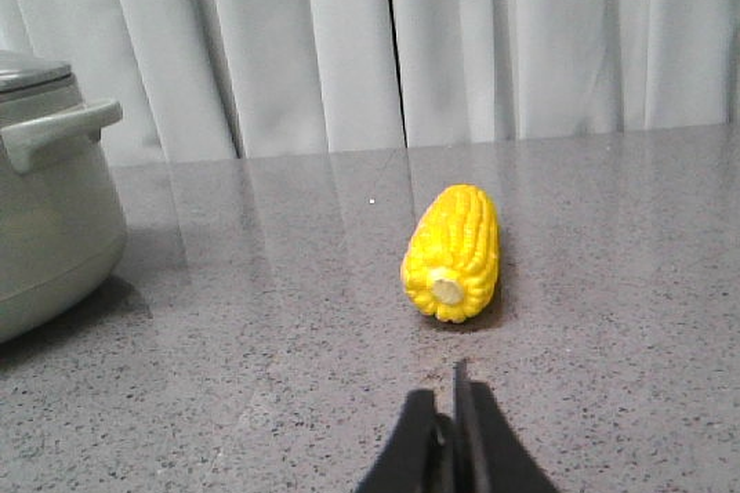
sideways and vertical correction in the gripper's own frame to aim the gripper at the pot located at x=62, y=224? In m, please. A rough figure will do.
Left 0.21 metres, down 0.05 metres.
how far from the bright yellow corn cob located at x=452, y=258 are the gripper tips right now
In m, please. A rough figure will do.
About 0.23 metres.
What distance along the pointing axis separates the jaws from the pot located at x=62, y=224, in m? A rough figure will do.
About 0.26 metres.
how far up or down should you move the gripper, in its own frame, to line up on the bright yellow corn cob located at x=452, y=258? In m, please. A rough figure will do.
Down 0.05 metres.
